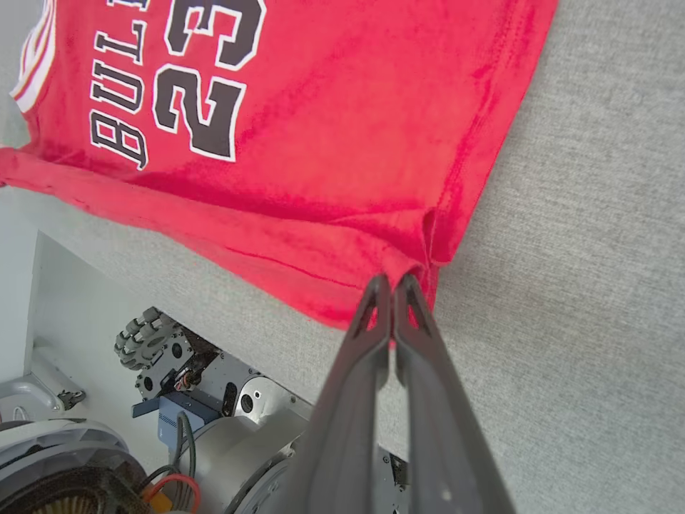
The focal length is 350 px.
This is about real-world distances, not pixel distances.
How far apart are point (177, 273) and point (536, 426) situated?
0.760ft

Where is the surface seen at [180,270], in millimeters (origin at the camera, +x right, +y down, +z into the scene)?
(-109, 9, 249)

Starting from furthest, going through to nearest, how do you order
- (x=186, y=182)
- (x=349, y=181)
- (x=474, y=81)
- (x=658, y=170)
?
(x=186, y=182) → (x=349, y=181) → (x=474, y=81) → (x=658, y=170)

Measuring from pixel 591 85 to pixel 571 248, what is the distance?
61mm

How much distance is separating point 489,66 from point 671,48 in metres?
0.062

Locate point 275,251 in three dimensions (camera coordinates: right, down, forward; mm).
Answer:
(-31, -3, 168)

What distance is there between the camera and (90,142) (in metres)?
0.282

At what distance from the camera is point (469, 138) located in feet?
0.464

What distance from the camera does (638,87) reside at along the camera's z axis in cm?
11.2

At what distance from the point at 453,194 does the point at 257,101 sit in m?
0.118

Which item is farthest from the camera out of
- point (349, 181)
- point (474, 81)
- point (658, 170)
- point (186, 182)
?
point (186, 182)

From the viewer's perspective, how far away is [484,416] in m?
0.153

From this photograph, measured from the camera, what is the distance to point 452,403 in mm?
61

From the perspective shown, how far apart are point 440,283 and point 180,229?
5.40 inches

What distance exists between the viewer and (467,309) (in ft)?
0.494

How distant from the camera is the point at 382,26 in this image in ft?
0.511

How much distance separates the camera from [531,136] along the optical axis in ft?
0.427

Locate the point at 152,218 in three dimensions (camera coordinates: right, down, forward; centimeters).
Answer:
(-10.7, -2.2, 20.8)

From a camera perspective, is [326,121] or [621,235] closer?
[621,235]

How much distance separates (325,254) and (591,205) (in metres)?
0.107

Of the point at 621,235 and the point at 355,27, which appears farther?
the point at 355,27

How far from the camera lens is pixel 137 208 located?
215 millimetres

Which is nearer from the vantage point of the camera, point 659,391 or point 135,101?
point 659,391
